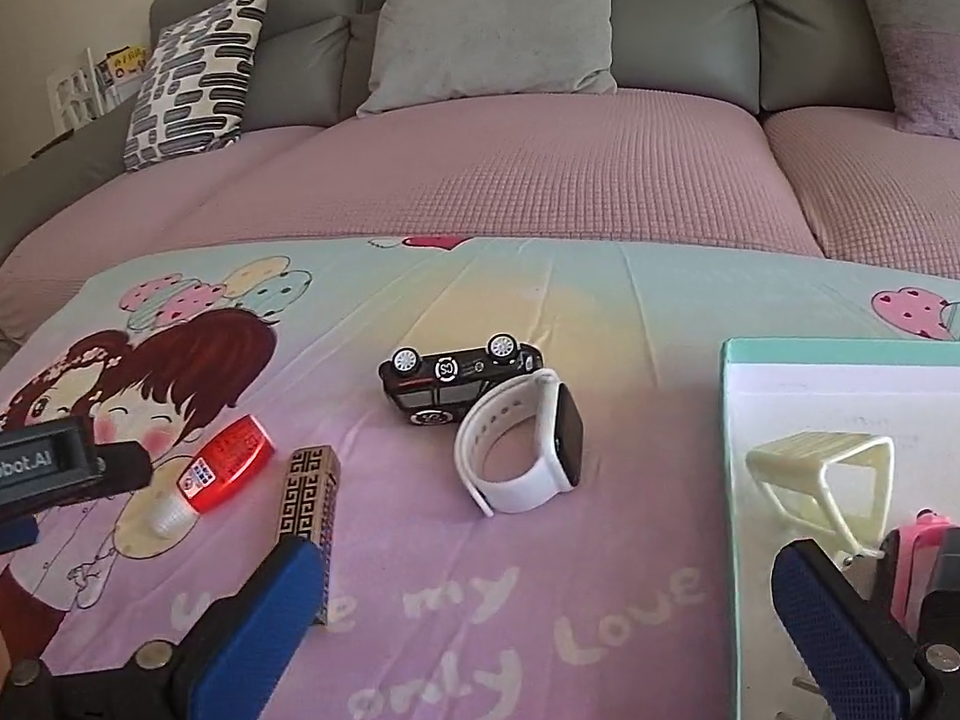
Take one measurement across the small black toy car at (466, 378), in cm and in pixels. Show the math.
Real size ~ 6.9 cm
Edge pixels: (385, 391), (539, 368)
Size in pixels = sqrt((539 - 385)**2 + (391 - 368)**2) = 156 px
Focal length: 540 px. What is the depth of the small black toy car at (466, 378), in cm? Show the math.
Distance = focal length * real size / size in pixels = 540 * 6.9 / 156 = 23.9 cm
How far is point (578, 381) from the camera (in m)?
0.258
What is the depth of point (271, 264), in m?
0.394
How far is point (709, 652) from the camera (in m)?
0.157
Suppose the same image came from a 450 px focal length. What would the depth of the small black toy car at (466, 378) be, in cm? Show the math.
Distance = focal length * real size / size in pixels = 450 * 6.9 / 156 = 19.9 cm
